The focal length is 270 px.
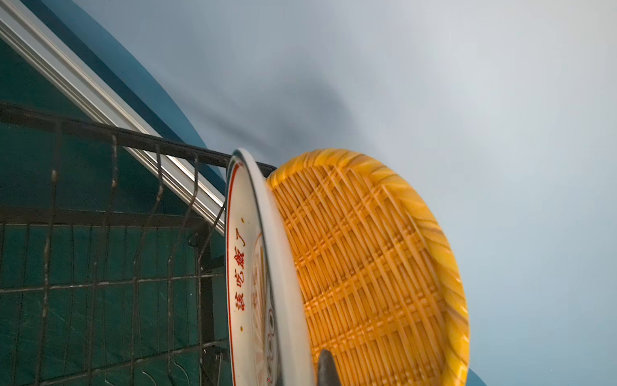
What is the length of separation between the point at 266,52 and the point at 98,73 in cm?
23.1

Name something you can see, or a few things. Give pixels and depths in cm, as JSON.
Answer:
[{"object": "red-lettered sunburst plate", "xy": [252, 277], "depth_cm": 17.8}]

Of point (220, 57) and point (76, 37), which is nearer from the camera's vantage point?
point (220, 57)

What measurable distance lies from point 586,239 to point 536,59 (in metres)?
0.163

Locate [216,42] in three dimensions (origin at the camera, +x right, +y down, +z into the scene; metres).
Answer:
(-0.084, -0.127, 0.255)

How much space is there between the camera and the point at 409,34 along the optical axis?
0.192m

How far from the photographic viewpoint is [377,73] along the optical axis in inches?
8.52

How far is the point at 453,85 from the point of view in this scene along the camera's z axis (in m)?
0.202

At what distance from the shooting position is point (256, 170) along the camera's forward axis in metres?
0.109

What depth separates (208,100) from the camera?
0.990 feet

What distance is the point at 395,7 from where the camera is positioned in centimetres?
18.7

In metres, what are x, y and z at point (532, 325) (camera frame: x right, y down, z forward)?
(0.279, 0.154, 0.336)

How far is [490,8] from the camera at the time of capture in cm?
16.9

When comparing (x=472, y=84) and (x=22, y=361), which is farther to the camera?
(x=22, y=361)

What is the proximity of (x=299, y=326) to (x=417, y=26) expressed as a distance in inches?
7.66

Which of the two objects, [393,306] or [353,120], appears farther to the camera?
[353,120]

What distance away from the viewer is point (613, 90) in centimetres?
17.1

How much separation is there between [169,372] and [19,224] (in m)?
0.223
